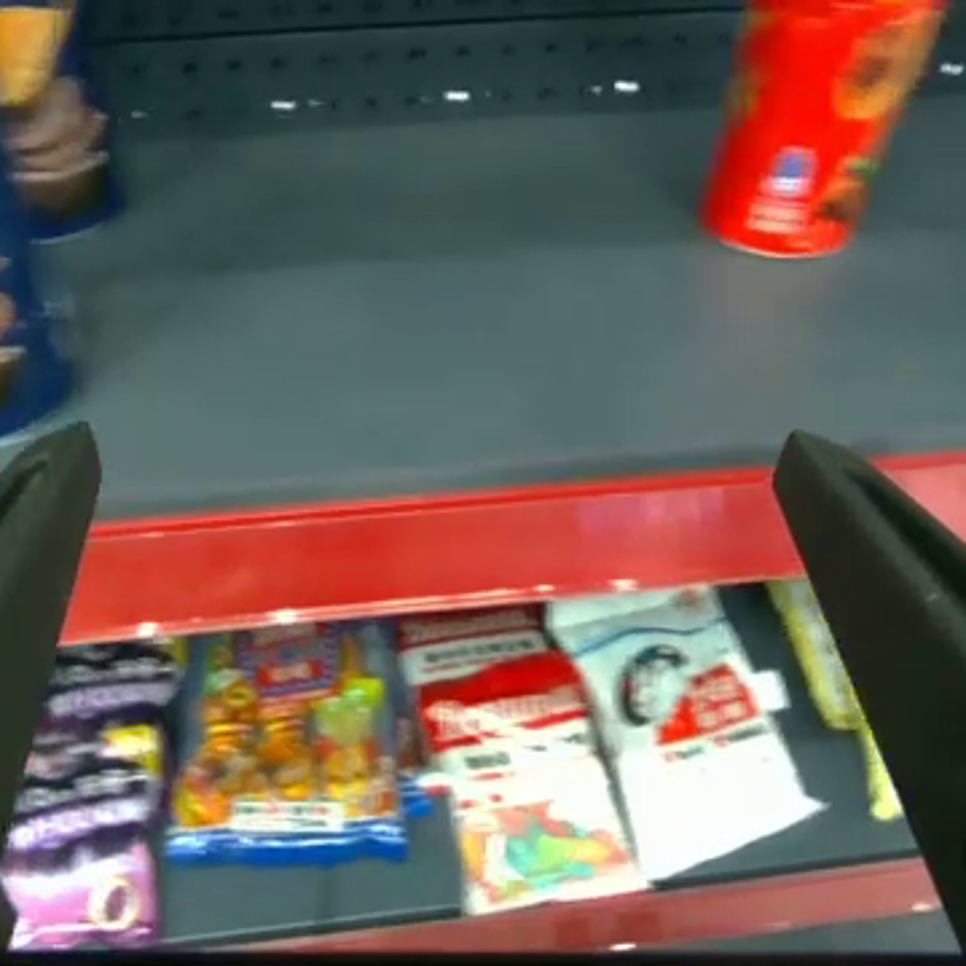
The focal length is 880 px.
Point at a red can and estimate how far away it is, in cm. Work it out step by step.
Location: (827, 52)
Opposite edges: (728, 96), (887, 136)
Size in the image = √((887 - 728)² + (136 - 96)²) = 164 px
Real size ≈ 6.6 cm
Distance from the camera = focal length × real size / size in the image = 880 × 6.6 / 164 = 35.4 cm
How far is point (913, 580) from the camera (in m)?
0.10
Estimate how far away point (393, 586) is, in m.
0.30
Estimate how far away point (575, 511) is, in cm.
29.6
